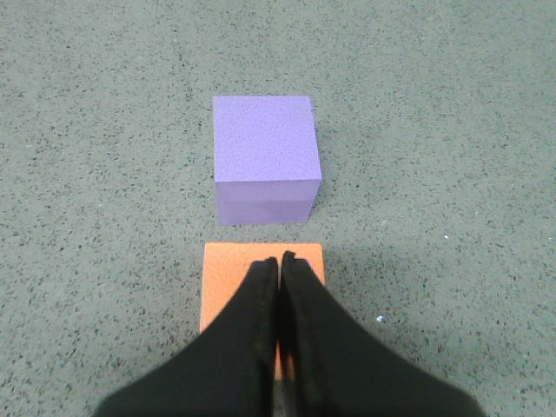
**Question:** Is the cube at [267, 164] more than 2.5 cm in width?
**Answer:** Yes

